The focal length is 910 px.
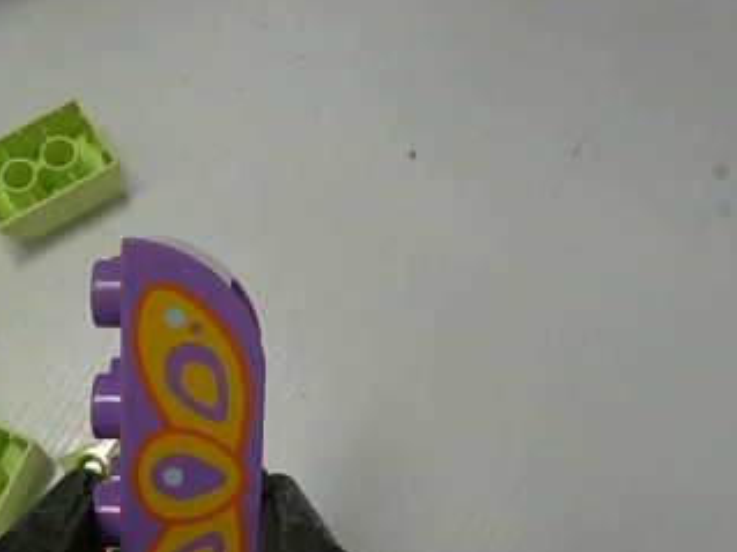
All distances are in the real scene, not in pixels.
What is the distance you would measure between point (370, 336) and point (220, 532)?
20.4 cm

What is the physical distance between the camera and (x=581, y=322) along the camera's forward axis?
0.334 meters

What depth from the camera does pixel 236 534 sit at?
119 mm

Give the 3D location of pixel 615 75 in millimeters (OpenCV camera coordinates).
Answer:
(92, -75, 378)

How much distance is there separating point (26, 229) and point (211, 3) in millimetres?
123

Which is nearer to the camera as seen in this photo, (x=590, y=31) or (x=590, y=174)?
(x=590, y=174)

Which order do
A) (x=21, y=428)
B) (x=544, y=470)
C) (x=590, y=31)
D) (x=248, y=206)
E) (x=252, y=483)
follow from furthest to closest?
(x=590, y=31)
(x=248, y=206)
(x=544, y=470)
(x=21, y=428)
(x=252, y=483)

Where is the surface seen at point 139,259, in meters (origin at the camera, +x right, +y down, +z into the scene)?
(-0.029, -0.002, 0.114)

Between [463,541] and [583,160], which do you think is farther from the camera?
[583,160]

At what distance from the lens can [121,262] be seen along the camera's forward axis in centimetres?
11.5

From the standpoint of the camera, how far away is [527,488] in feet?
1.009

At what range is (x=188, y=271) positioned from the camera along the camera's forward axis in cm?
11.6

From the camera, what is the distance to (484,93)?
367 millimetres

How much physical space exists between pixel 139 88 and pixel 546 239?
0.161 m

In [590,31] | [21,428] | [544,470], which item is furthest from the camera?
[590,31]

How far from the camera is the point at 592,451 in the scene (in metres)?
0.316

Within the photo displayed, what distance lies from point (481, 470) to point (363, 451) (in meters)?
0.040

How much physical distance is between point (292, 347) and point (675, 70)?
0.612 feet

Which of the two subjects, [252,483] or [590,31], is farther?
[590,31]

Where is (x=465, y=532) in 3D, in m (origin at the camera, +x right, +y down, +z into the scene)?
(0.032, 0.084, 0.298)

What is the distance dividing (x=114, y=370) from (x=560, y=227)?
0.826ft

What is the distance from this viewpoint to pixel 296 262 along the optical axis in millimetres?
329

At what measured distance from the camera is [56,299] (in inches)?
12.22
